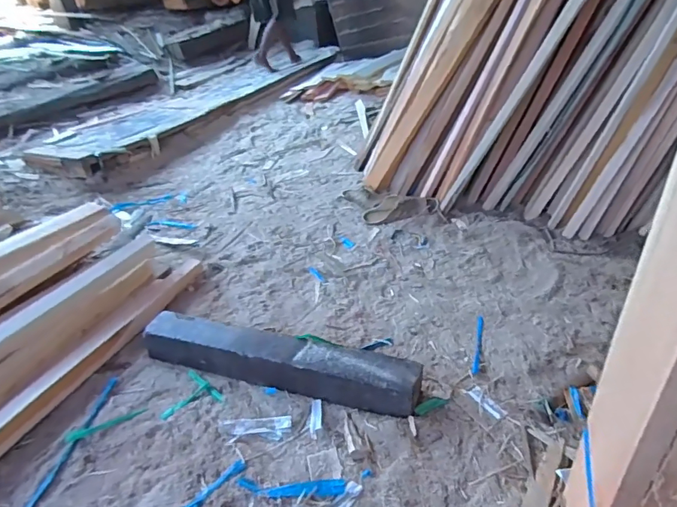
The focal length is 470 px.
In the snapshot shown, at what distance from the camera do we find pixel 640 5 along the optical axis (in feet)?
4.04

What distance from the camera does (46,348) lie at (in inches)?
45.14

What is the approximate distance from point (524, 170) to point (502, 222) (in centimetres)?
20.9

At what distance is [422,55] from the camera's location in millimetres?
1713

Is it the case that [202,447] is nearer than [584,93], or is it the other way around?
[202,447]

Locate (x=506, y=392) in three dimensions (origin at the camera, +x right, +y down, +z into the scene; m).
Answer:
(0.364, 0.302, 1.018)

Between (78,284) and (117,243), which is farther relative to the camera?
(117,243)

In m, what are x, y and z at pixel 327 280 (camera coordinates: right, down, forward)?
(-0.035, 0.085, 1.458)

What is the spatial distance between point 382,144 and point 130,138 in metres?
1.31

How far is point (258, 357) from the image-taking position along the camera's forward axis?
41.33 inches

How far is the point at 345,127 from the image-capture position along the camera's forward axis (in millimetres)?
2608

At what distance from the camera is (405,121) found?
69.03 inches

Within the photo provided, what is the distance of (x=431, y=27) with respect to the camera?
1688mm

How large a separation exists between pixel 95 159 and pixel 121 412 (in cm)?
147.6

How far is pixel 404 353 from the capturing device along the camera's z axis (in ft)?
3.81

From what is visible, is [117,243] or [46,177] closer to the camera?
[117,243]

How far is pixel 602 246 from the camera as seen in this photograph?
1509 millimetres

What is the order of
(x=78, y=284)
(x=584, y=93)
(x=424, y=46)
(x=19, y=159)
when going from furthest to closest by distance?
(x=19, y=159), (x=424, y=46), (x=584, y=93), (x=78, y=284)

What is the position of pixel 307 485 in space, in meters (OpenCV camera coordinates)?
(-0.056, 0.424, 0.854)

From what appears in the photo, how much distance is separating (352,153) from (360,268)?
0.96 m

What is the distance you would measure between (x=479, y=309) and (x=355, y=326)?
1.088ft

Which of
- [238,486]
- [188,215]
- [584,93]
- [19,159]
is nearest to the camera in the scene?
[238,486]

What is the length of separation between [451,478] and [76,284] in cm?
106.7
